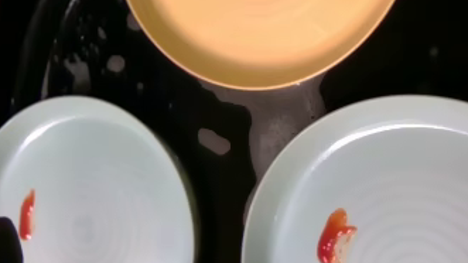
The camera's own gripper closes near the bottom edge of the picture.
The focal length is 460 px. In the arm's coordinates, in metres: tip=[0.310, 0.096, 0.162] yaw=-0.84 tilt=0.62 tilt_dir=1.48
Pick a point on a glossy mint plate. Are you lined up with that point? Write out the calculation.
Glossy mint plate: at (431, 166)
Spot straight below the gripper: (375, 164)
Error right in the image ≈ 0.028 m
Error up in the image ≈ 0.001 m
Image right, in the arm's axes = (cos(yaw), sin(yaw)) = (cos(-0.84), sin(-0.84)) = (0.667, -0.745)
Image up, in the arm's axes = (-sin(yaw), cos(yaw)) = (0.745, 0.667)
Move = error right × image right + error up × image up = 0.028 × (0.667, -0.745) + 0.001 × (0.745, 0.667) = (0.019, -0.020) m
New position = tip + move = (0.310, 0.096) + (0.019, -0.020) = (0.329, 0.076) m
Length of the move = √(0.019² + (-0.020)²) = 0.028 m
Lined up (within 0.02 m)? 0.028 ≥ 0.02, so no
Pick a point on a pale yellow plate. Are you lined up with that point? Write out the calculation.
Pale yellow plate: at (255, 12)
Spot straight below the gripper: (375, 164)
Error right in the image ≈ -0.069 m
Error up in the image ≈ 0.083 m
Image right, in the arm's axes = (cos(yaw), sin(yaw)) = (cos(-0.84), sin(-0.84)) = (0.667, -0.745)
Image up, in the arm's axes = (-sin(yaw), cos(yaw)) = (0.745, 0.667)
Move = error right × image right + error up × image up = -0.069 × (0.667, -0.745) + 0.083 × (0.745, 0.667) = (0.016, 0.107) m
New position = tip + move = (0.310, 0.096) + (0.016, 0.107) = (0.326, 0.203) m
Length of the move = √(0.016² + 0.107²) = 0.108 m
Lined up (within 0.02 m)? 0.108 ≥ 0.02, so no
